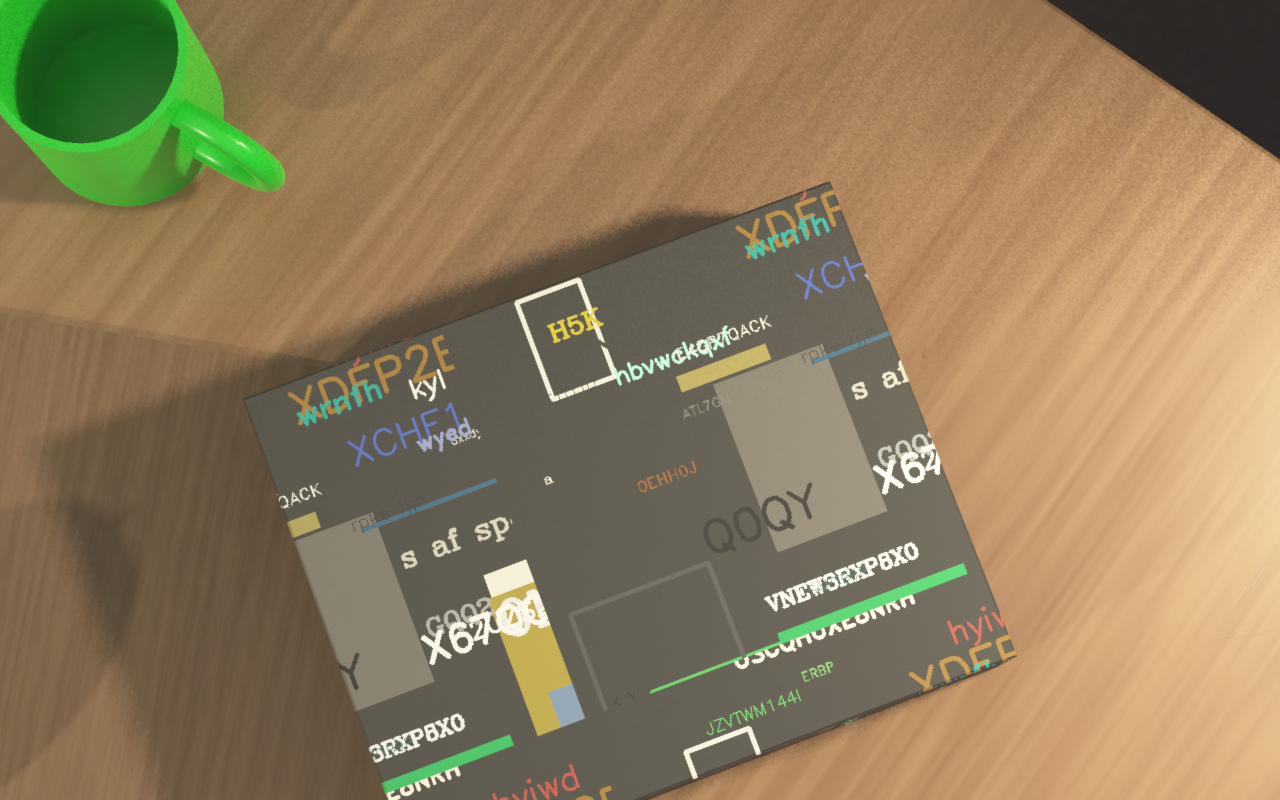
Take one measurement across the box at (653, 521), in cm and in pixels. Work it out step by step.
Real size ≈ 20.9 cm
Endpoints: (331, 641), (924, 421)
Size in pixels = √((924 − 331)² + (641 − 421)²) = 632 px
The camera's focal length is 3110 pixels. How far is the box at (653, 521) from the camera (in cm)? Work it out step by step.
Depth = focal length × real size / size in pixels = 3110 × 20.9 / 632 = 102.8 cm
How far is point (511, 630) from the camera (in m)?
1.022
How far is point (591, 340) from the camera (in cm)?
103.6
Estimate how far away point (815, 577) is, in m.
1.024
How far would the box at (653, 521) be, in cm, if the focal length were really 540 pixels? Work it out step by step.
Depth = focal length × real size / size in pixels = 540 × 20.9 / 632 = 17.9 cm
